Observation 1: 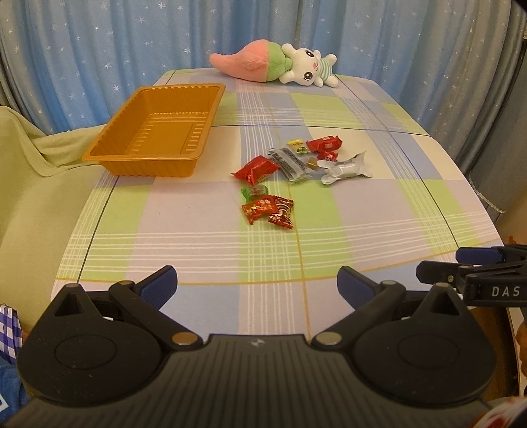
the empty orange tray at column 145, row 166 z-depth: 36.0 centimeters
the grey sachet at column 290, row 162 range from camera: 39.7 centimeters
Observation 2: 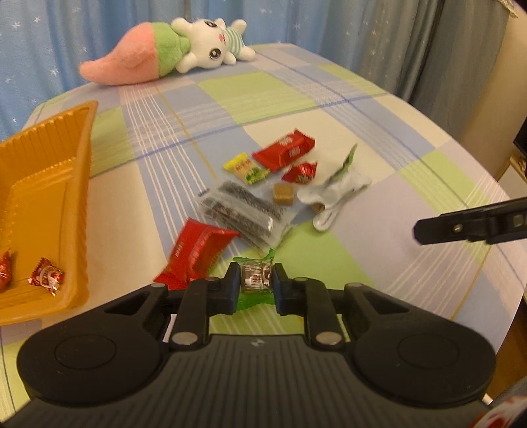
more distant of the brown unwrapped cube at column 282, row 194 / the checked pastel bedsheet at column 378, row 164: the checked pastel bedsheet
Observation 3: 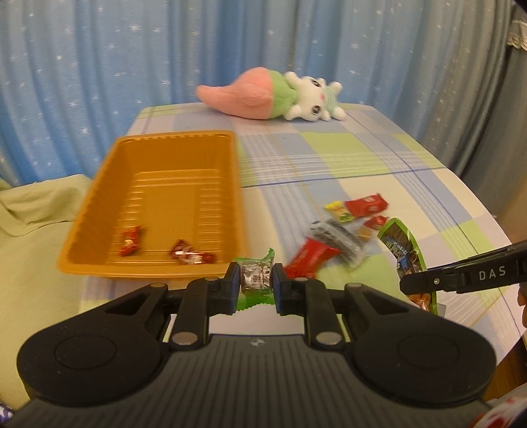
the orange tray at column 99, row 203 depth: 28.9 centimeters
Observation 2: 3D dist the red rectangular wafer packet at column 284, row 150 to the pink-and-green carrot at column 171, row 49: 33.3 centimeters
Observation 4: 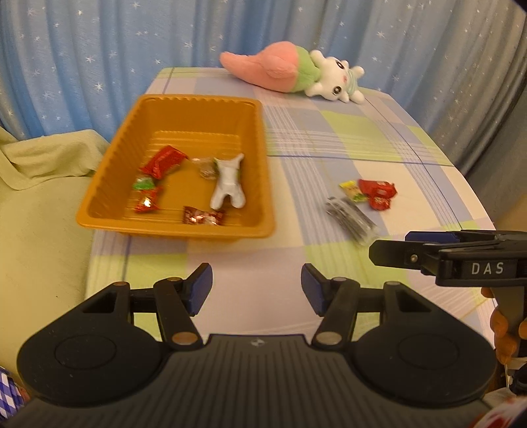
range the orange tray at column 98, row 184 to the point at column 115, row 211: 4.6 centimeters
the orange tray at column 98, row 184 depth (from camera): 24.3 centimeters
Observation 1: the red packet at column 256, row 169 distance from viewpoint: 37.3 centimeters
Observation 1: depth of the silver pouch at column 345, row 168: 39.7 centimeters
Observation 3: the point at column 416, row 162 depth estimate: 51.5 centimeters
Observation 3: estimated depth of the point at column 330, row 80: 78.6 centimeters
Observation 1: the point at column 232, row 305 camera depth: 26.4 centimeters
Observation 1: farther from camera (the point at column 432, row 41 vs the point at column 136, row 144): the point at column 432, row 41
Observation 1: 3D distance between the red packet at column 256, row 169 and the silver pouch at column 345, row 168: 15.4 centimeters
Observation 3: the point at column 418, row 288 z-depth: 17.1 centimeters
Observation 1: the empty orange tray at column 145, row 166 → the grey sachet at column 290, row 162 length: 23.6 centimeters
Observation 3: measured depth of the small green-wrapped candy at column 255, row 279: 13.8 centimeters
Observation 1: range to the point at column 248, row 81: 67.7 centimeters
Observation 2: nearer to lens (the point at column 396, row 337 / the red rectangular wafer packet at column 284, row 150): the point at column 396, row 337
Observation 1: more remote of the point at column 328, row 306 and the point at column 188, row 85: the point at column 188, row 85
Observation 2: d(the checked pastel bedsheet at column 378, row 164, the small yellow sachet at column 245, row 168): 17.8 centimeters
